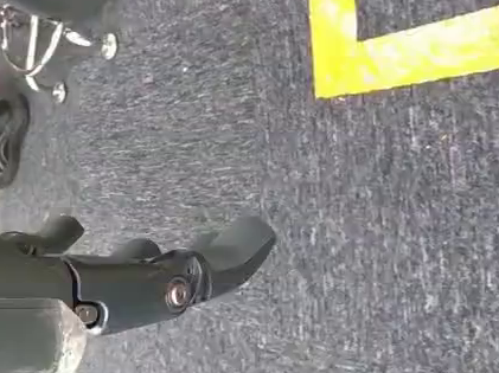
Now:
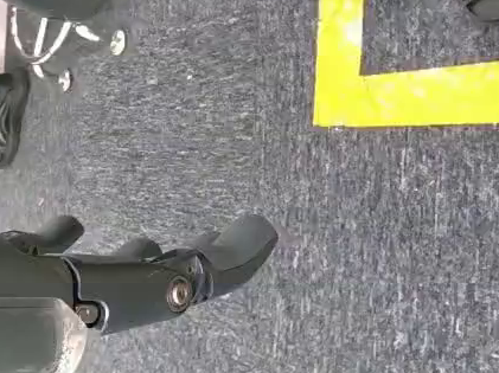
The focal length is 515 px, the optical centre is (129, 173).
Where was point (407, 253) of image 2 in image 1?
[427, 213]
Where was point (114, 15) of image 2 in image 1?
[103, 20]
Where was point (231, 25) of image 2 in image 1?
[222, 12]
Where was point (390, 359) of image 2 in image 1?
[423, 324]
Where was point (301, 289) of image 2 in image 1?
[322, 266]
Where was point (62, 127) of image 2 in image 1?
[61, 138]
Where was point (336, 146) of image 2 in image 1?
[341, 115]
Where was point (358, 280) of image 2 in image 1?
[380, 247]
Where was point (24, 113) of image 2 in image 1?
[21, 130]
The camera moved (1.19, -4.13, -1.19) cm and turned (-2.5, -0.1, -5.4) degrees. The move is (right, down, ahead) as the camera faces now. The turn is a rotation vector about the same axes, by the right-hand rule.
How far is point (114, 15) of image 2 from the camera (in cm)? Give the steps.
Same point in image 1: (103, 20)
Lens distortion: small
With the camera's turn undone = (103, 20) rotated by (2.5, 0.1, 5.4) degrees = (119, -7)
Disparity in y = -7 - 15 = -22 px
Pixels from centre = -7 - 173 = -180 px
Depth = (focal length * move down - pixels from centre * move ahead) / disparity = (515 * (-4.13) - (-180) * (-1.19)) / (-22) = (-2126.95 - 214.2) / (-22) = -2341.15 / (-22) = 106.4 cm
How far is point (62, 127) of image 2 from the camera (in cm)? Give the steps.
Same point in image 1: (61, 138)
Lens distortion: small
With the camera's turn undone = (61, 138) rotated by (2.5, 0.1, 5.4) degrees = (66, 109)
Disparity in y = 109 - 127 = -18 px
Pixels from centre = 109 - 173 = -64 px
Depth = (focal length * move down - pixels from centre * move ahead) / disparity = (515 * (-4.13) - (-64) * (-1.19)) / (-18) = (-2126.95 - 76.16) / (-18) = -2203.11 / (-18) = 122.4 cm
